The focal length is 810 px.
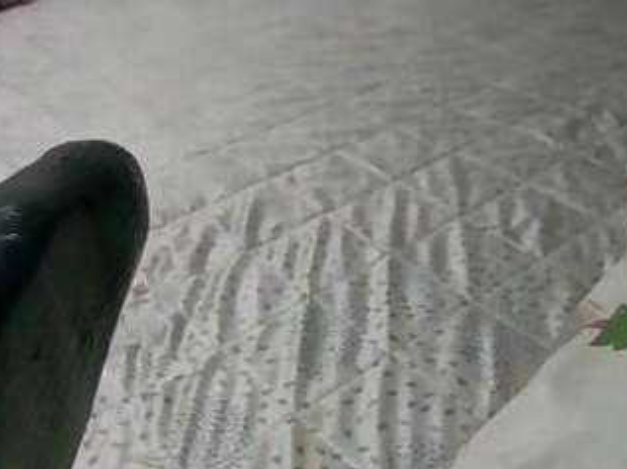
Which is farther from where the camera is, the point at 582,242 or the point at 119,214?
the point at 582,242

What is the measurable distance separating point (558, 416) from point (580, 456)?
2.4cm

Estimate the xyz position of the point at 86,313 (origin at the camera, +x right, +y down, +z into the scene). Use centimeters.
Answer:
(-2.4, 0.8, 8.7)

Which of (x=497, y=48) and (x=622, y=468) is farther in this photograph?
(x=497, y=48)

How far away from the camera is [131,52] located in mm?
1159

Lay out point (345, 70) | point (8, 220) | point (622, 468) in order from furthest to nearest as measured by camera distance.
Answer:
point (345, 70) → point (622, 468) → point (8, 220)

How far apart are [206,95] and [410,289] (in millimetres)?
452

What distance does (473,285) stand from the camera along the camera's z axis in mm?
701

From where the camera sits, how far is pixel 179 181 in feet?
2.832

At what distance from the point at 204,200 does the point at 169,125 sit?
0.175 meters

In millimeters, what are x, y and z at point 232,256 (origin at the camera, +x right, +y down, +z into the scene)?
(-74, 18, 754)

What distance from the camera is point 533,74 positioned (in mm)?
1031

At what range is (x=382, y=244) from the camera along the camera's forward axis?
2.478 ft

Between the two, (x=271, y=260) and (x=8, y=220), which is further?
(x=271, y=260)

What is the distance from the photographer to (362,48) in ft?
3.706

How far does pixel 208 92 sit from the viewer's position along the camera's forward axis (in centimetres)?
103.8

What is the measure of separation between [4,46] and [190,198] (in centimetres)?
55.7

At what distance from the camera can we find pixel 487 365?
2.056 ft

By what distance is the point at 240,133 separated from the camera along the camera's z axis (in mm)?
942

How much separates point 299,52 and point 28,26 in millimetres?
454

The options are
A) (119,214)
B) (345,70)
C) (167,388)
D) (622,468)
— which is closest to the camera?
(119,214)

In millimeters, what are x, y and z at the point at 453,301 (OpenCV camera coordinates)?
(117, 55, 686)

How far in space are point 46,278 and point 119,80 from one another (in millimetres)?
1057
